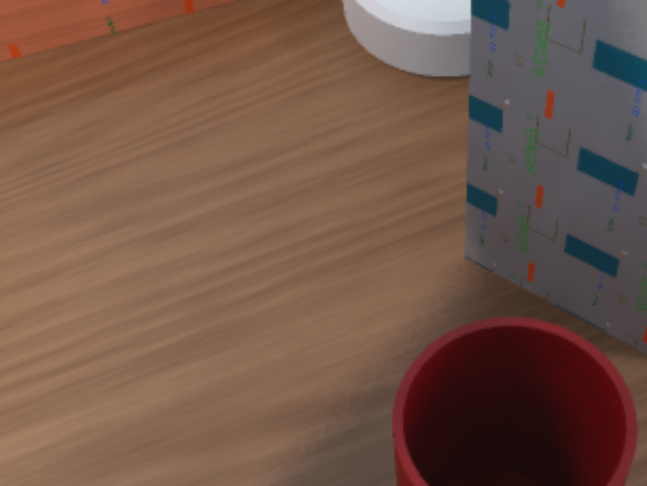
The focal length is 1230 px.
Q1. Which one is closer up, the mug near (505, 461) or the spot at (11, 236)? Reply in plain English.
A1. The mug near (505, 461) is nearer the lens.

Q2. Depth of the spot at (261, 406) from the viewer? Reply in plain English.
A2. The depth is 0.485 metres.

Q3. Given 0.69 metres, is the spot at (385, 363) nearer the camera than that? Answer yes or no.
A3. yes

Q4. What's the spatial distance between the spot at (535, 463) and the spot at (261, 406)? Reply in plain English.
A4. Around 0.110 metres, point to point.

Q5. Tell me the distance from the viewpoint to the spot at (503, 56). Reply in plain English.
A5. 0.403 metres, roughly.

